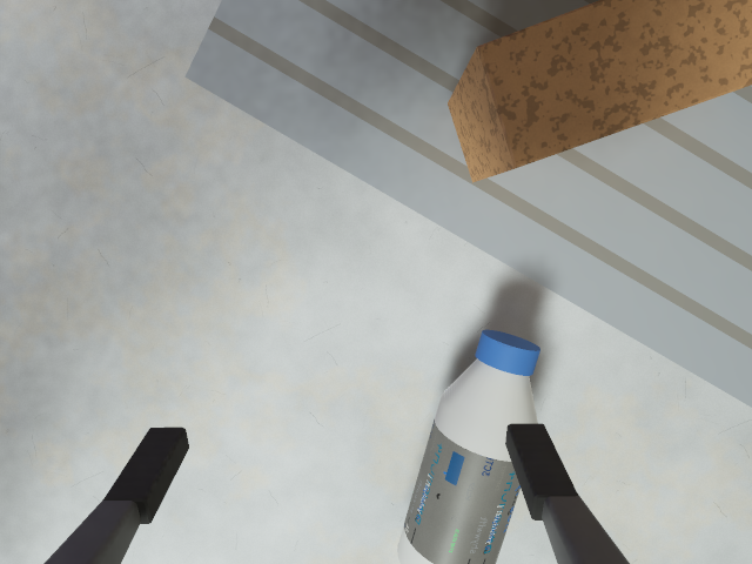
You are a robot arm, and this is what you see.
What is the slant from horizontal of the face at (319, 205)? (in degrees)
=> approximately 0 degrees
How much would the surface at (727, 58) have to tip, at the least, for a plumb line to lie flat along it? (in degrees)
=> approximately 90 degrees
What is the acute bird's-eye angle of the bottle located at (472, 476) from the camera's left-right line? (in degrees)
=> approximately 76 degrees
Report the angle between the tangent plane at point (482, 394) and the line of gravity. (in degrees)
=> approximately 48 degrees
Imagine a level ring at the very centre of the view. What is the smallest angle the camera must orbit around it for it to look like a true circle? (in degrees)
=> approximately 9 degrees
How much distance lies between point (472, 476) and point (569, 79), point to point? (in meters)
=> approximately 0.177 metres
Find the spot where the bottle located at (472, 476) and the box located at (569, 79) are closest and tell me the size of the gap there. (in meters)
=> approximately 0.076 metres
